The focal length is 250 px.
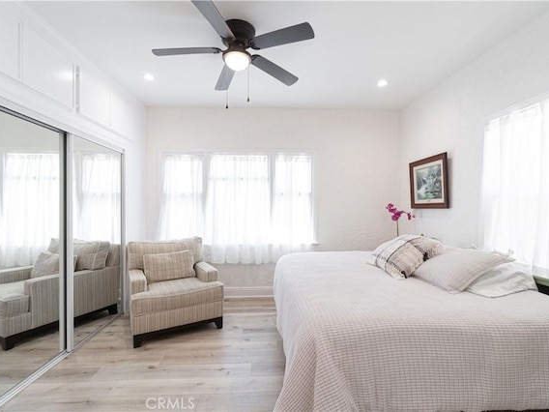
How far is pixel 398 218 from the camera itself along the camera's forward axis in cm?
345

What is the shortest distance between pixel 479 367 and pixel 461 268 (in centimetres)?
69

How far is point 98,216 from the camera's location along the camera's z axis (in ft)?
8.97

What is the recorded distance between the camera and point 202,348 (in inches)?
94.1

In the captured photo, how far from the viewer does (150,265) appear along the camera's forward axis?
9.67 feet

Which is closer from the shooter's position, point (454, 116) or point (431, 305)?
point (431, 305)

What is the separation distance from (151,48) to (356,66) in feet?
6.40

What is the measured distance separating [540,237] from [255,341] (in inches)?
98.2

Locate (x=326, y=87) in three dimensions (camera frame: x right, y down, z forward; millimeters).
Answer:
(630, -1422, 3040)

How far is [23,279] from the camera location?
77.4 inches

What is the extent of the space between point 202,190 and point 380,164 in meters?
2.67

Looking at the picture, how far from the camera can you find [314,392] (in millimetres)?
1140

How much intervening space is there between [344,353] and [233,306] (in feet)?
8.18

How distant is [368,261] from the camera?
248 cm

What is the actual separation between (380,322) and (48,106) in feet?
9.22

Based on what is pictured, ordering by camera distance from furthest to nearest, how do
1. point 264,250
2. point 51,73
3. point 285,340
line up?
point 264,250, point 51,73, point 285,340

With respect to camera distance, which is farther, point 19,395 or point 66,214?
point 66,214

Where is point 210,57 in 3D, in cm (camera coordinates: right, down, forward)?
(-60, -141, 244)

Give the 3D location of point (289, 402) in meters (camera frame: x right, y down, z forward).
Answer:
(0.07, 0.91, 1.18)

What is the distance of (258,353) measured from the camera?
2.29m

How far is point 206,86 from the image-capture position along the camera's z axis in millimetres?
3036

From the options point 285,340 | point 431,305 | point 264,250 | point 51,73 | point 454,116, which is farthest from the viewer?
point 264,250

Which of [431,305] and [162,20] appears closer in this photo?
[431,305]
